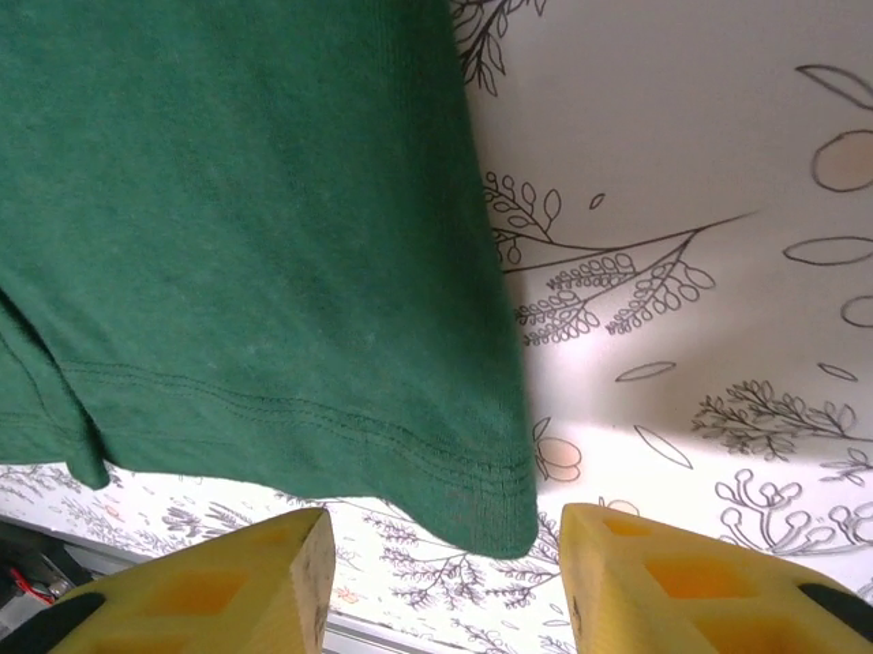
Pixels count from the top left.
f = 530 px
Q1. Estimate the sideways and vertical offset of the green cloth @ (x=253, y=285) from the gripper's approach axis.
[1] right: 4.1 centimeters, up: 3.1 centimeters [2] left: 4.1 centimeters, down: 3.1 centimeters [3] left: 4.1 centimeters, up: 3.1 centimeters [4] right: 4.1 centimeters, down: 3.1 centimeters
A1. 3

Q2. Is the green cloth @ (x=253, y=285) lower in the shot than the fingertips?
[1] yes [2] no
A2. 2

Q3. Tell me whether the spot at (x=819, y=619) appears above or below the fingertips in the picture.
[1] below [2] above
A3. 1

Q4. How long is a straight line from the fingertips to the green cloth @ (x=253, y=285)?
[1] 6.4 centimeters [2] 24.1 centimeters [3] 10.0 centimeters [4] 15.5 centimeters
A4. 1

